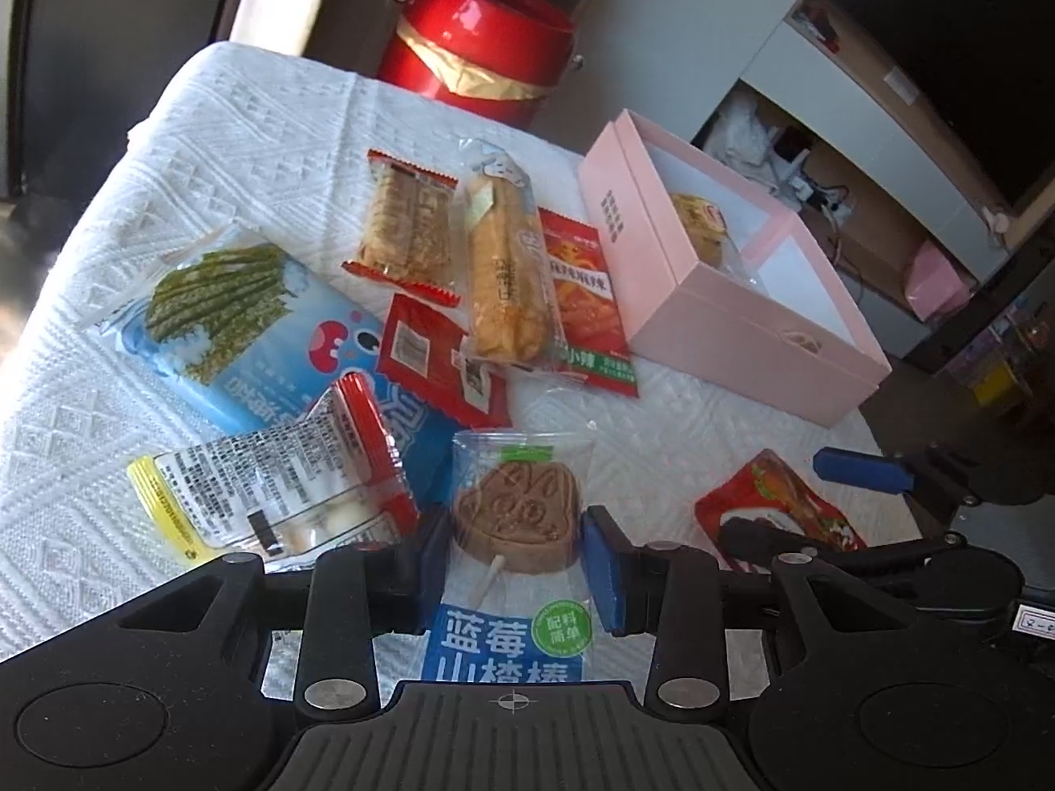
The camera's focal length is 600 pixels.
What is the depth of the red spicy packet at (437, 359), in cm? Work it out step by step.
Real span ≈ 5.8 cm
Edges: (385, 326), (506, 404)
Span in pixels = √((506 − 385)² + (404 − 326)²) = 144 px
Depth = focal length × real span / span in pixels = 600 × 5.8 / 144 = 24.2 cm
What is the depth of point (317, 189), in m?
0.293
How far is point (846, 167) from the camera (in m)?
1.911
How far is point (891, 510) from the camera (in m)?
0.382
